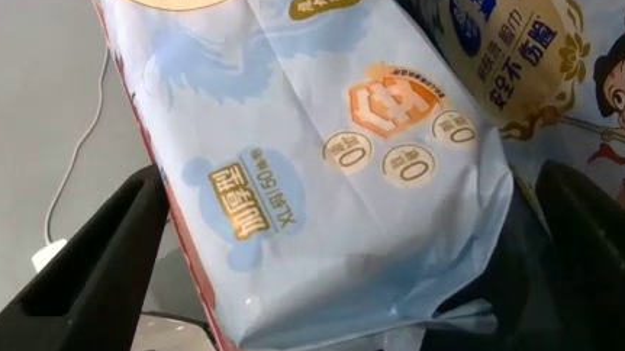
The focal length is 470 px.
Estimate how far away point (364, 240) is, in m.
0.094
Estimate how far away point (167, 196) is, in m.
0.115
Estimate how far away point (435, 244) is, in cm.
9.6
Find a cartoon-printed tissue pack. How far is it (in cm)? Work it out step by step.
Position in the image: (325, 142)
Opposite edges: (166, 180), (450, 69)
Apparent span = sqrt((450 - 166)^2 + (180 - 69)^2) = 305 px
Physical span ≈ 7.1 cm
Distance = focal length * physical span / apparent span = 470 * 7.1 / 305 = 10.9 cm
